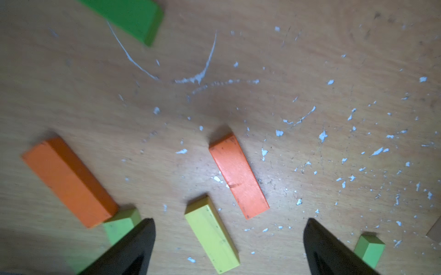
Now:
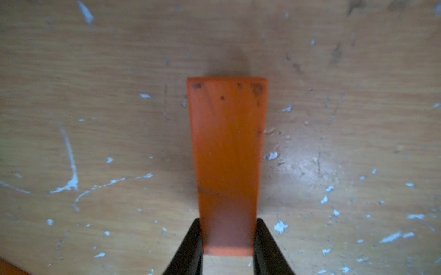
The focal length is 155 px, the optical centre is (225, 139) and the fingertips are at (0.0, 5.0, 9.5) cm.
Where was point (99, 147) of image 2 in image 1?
[234, 53]
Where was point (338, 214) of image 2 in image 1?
[354, 129]
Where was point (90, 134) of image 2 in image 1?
[232, 43]
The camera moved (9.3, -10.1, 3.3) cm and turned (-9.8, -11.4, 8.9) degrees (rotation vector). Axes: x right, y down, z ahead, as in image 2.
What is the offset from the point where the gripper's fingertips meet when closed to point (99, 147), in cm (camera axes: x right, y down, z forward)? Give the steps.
Match in image 1: (234, 53)
Lens distortion: small
Corrected for the turn = (234, 53) rotated by (9.8, 11.4, -8.9) degrees = (251, 8)
Parallax in x = 251 - 99 = 152 px
Pixels from centre = 251 - 225 = 26 px
Depth = (focal length × move right - pixels from centre × move ahead) / parallax = (155 × 9.3 - 26 × 3.3) / 152 = (1441.5 - 85.8) / 152 = 1355.7 / 152 = 8.9 cm
Right of the camera = (x - centre x) × depth / focal length = (99 - 225) × 8.9 / 155 = -7.2 cm
Down from the camera = (y - centre y) × depth / focal length = (147 - 139) × 8.9 / 155 = 0.5 cm
Offset = (right, down, depth) - fingertips = (-7.2, 0.5, 8.9) - (0.0, 5.0, 9.5) = (-7.2, -4.5, -0.6) cm
Between the fingers? no
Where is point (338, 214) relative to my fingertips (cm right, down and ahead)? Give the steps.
Match in image 1: (354, 129)
Lens distortion: small
Corrected for the turn = (354, 129) rotated by (9.8, 11.4, -8.9) degrees = (419, 68)
Parallax in y = 68 - 214 = -146 px
Pixels from centre = 68 - 139 = -71 px
Depth = (focal length × move down - pixels from centre × move ahead) / parallax = (155 × (-10.1) - (-71) × 3.3) / (-146) = (-1565.5 - (-234.3)) / (-146) = -1331.2 / (-146) = 9.1 cm
Right of the camera ≈ 6.6 cm
Down from the camera ≈ 4.2 cm
Offset = (right, down, depth) - fingertips = (6.6, 4.2, 9.1) - (0.0, 5.0, 9.5) = (6.6, -0.8, -0.4) cm
Between the fingers? no
